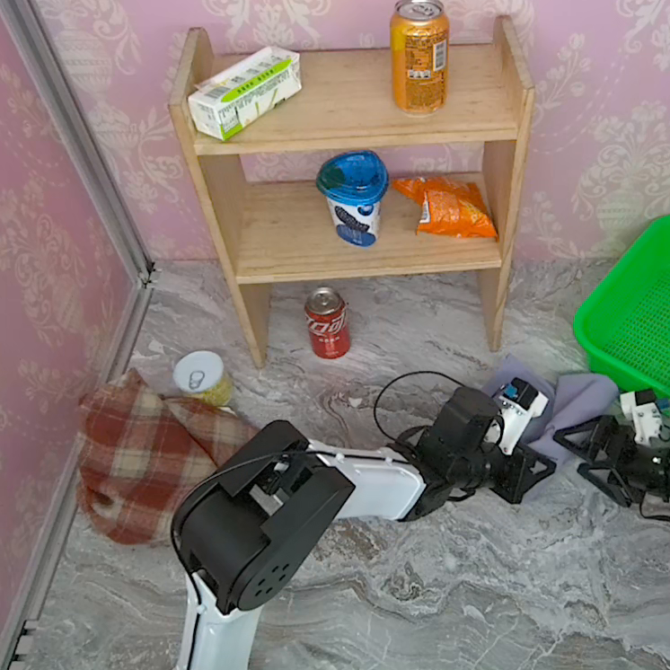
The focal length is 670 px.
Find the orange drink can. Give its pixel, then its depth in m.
(420, 39), 0.710 m
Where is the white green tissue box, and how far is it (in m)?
(225, 104), 0.731 m
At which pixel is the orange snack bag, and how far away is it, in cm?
(454, 206), 92.4 cm
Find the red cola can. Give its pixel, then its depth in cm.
(325, 304), 102.4 cm
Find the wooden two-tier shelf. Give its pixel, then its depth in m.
(338, 182), 0.891 m
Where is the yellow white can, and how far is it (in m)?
(196, 373), 1.011 m
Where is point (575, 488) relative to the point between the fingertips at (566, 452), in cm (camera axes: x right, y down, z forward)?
1.5, 5.3, 1.0
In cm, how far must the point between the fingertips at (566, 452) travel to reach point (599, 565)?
15.4
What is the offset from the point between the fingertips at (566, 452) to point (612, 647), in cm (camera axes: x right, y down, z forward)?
3.0, 21.6, -12.3
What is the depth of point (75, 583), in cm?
87.5
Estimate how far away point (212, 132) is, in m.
0.741
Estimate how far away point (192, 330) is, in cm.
113.9
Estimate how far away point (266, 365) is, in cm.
109.2
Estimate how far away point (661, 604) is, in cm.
85.2
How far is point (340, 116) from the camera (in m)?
0.791
